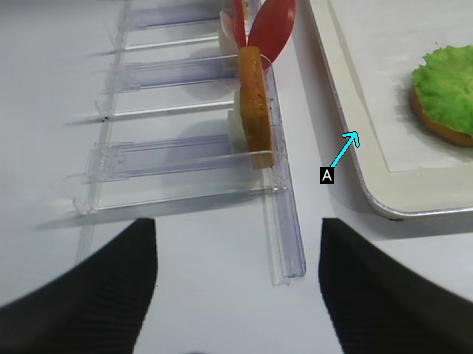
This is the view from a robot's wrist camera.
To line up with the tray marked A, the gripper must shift right.
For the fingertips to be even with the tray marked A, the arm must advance 215 mm.
